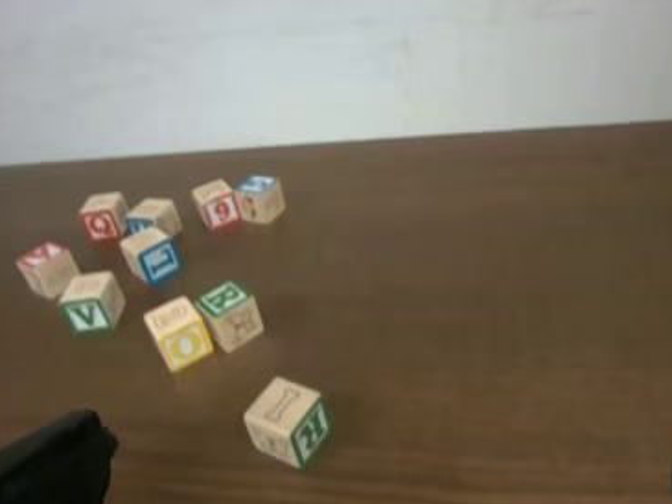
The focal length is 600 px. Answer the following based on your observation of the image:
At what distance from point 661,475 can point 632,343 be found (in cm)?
8.8

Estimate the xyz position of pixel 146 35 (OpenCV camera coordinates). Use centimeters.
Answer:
(-19.4, -22.3, 62.2)

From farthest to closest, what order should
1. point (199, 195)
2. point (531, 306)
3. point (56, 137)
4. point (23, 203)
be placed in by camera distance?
point (56, 137)
point (23, 203)
point (199, 195)
point (531, 306)

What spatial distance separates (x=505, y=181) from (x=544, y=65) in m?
0.135

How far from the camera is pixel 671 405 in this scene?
0.304 meters

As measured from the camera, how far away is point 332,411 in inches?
13.65

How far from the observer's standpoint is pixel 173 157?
691mm

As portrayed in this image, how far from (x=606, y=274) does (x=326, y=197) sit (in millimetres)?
257

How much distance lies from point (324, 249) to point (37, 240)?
28.7cm

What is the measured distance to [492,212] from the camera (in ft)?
1.590

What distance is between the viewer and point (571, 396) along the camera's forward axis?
32.1cm

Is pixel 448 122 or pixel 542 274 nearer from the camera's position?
pixel 542 274

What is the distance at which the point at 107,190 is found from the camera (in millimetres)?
646

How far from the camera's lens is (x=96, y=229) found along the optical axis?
1.813 ft

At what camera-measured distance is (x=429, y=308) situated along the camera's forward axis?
402 mm

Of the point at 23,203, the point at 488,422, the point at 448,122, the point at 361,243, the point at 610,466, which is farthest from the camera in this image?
the point at 23,203

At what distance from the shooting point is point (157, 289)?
480mm

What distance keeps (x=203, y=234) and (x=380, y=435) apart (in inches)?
10.82

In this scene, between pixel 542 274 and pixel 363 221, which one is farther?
pixel 363 221

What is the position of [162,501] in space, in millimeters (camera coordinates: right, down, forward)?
(-88, 128, 320)

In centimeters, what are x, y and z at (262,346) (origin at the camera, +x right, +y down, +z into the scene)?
(-4.7, 6.2, 40.2)

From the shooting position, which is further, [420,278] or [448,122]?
[448,122]

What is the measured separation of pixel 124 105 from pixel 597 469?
0.596m
